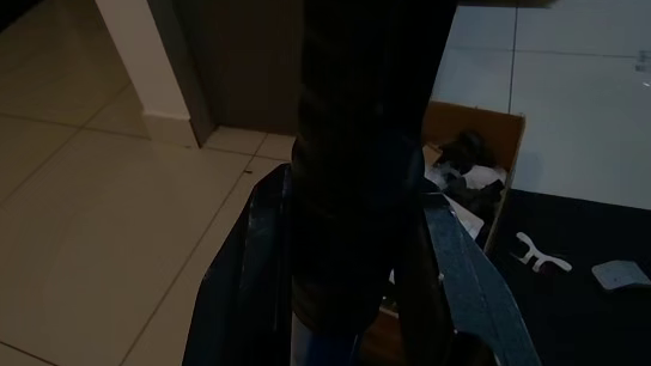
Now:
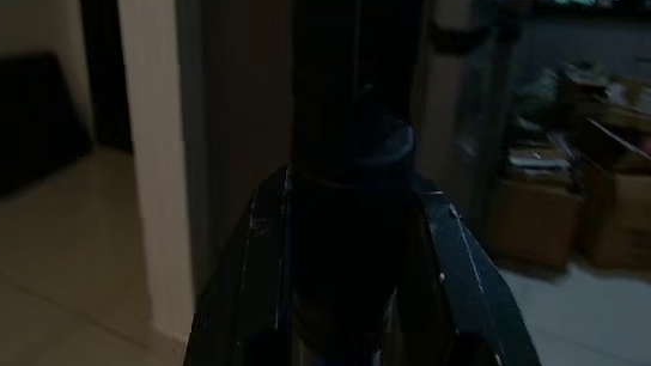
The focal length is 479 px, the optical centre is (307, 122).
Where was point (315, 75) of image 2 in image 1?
moved
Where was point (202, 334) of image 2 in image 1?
on the gripper
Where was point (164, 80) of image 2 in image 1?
out of view
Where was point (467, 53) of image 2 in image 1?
out of view
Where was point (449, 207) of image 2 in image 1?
on the gripper
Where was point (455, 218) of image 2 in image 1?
on the gripper
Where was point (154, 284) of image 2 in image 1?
[130, 66]
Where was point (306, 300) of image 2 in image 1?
on the gripper
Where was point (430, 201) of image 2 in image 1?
on the gripper
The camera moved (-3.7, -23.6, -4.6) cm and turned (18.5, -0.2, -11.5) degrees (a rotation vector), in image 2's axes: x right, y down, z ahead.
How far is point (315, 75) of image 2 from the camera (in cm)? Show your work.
In image 1: it moved, so can't triangulate
Estimated depth ≈ 7.2 cm
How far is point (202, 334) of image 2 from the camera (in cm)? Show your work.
In image 1: it moves with the camera, so can't triangulate
Estimated depth ≈ 6.7 cm
